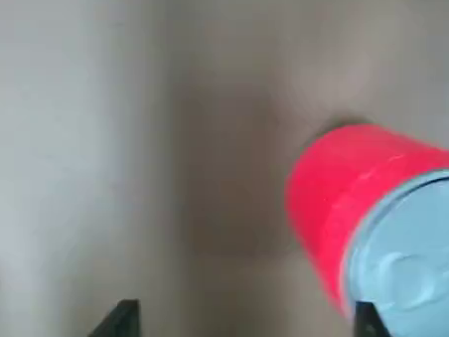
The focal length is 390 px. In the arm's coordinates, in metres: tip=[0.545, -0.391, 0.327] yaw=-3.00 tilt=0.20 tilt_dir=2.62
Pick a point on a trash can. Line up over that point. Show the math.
Trash can: at (407, 240)
Going straight down, the gripper lands at: (225, 160)
Offset right in the picture ≈ 0.134 m
Offset up in the picture ≈ -0.030 m
Picture right, in the arm's axes = (cos(yaw), sin(yaw)) = (cos(-3.00), sin(-3.00)) = (-0.990, -0.141)
Picture up, in the arm's axes = (-sin(yaw), cos(yaw)) = (0.141, -0.990)
Move = offset right * picture right + offset up * picture up = 0.134 * (-0.990, -0.141) + (-0.030) * (0.141, -0.990) = (-0.137, 0.011) m
New position = tip + move = (0.545, -0.391) + (-0.137, 0.011) = (0.408, -0.380) m
Distance to move = sqrt((-0.137)^2 + 0.011^2) = 0.137 m
Lined up before the move (within 0.02 m)? 0.137 >= 0.02, so no
